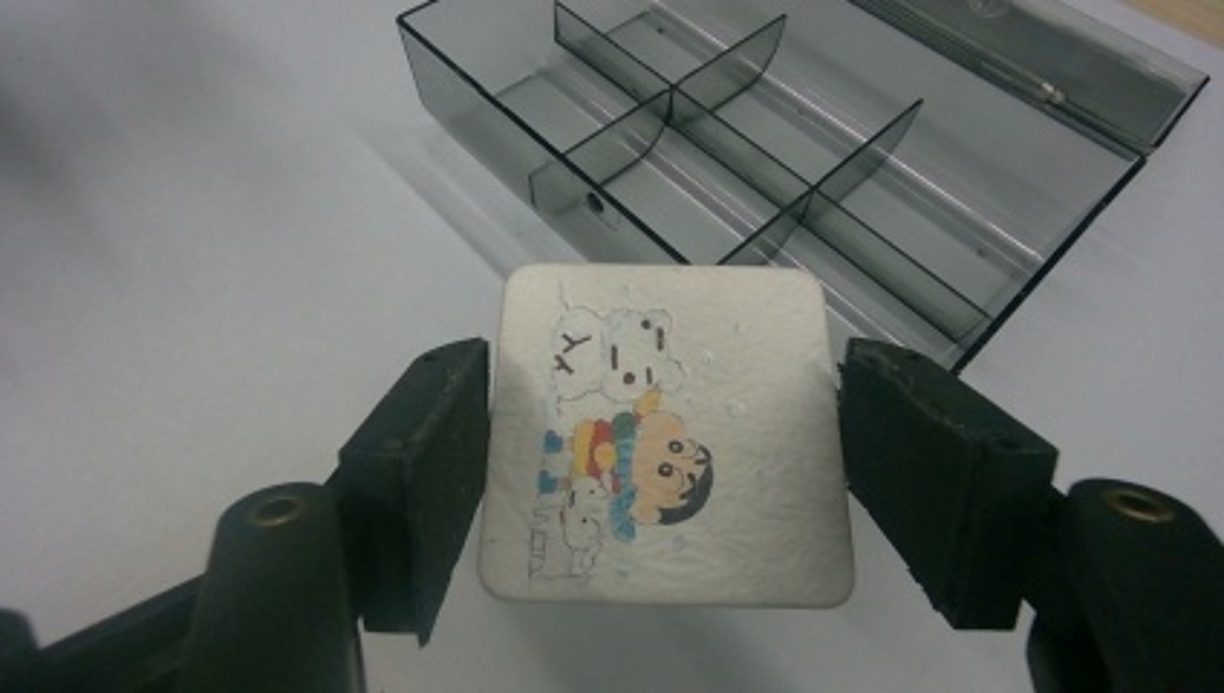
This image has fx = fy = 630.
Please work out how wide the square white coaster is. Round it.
0.05 metres wide.
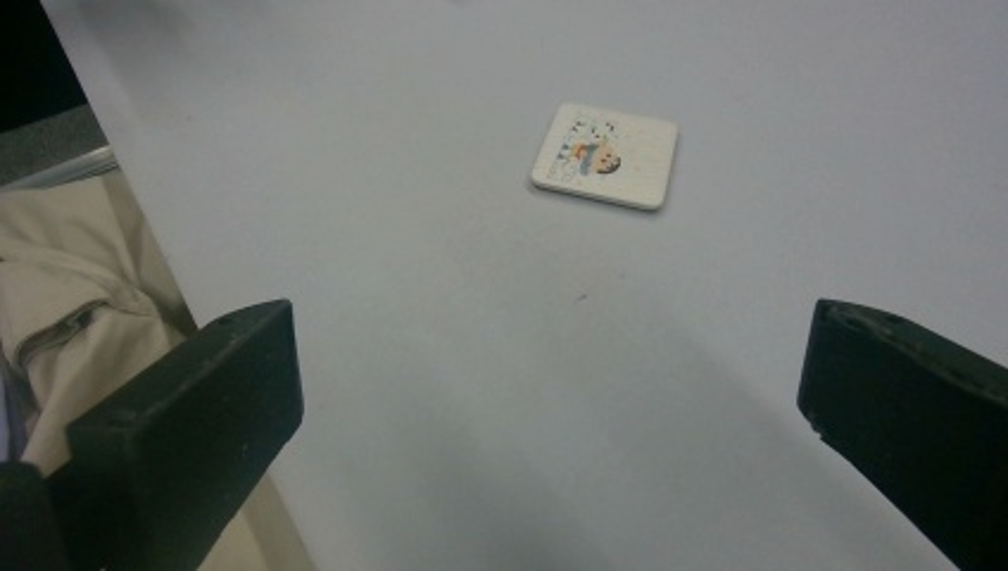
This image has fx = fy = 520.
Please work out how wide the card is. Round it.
0.06 metres wide.
